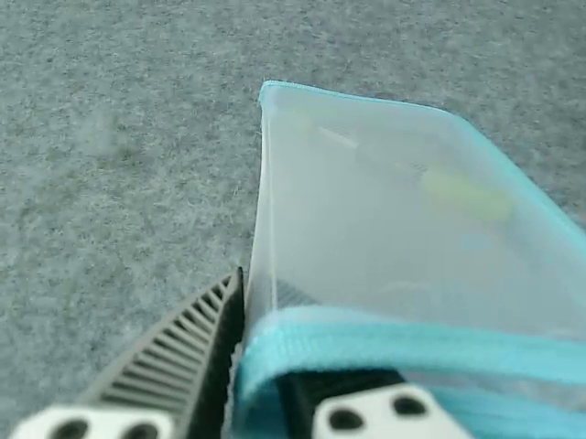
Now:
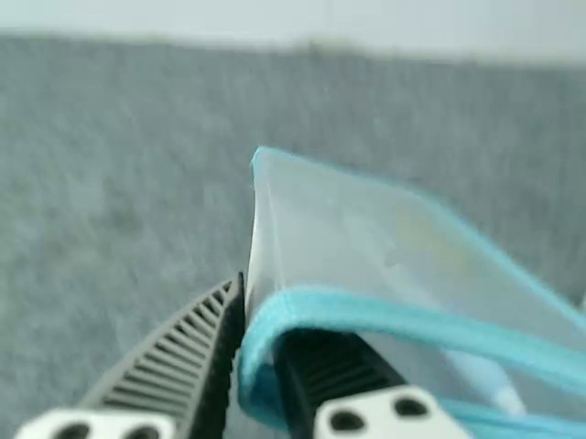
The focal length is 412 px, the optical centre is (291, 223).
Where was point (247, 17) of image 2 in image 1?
out of view
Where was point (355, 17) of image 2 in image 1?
out of view
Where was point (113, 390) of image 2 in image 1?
on the gripper
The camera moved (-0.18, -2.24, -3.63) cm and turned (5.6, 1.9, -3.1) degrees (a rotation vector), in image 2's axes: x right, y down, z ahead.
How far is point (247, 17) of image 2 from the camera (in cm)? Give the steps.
Match in image 1: out of view, so can't triangulate
Estimated depth ≈ 43.1 cm
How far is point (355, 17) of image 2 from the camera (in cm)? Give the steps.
Match in image 1: out of view, so can't triangulate
Estimated depth ≈ 43.2 cm
